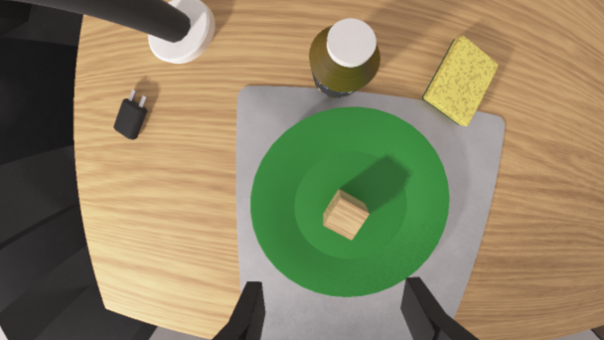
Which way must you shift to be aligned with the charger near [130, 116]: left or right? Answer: left
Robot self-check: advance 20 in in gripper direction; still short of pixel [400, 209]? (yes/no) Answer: no
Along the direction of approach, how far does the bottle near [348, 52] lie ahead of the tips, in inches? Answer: 2.8 in
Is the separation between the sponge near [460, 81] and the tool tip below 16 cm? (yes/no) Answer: no
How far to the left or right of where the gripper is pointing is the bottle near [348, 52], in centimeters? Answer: right 1.2 cm
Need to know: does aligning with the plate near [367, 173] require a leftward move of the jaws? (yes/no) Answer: no
